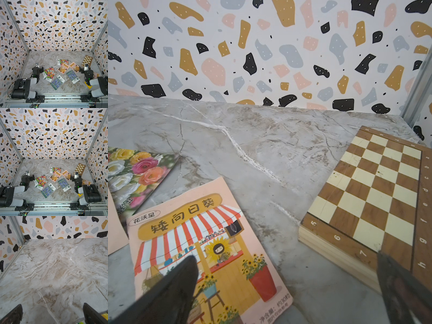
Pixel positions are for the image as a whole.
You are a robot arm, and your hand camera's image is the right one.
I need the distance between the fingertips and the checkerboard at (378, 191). 0.173 m
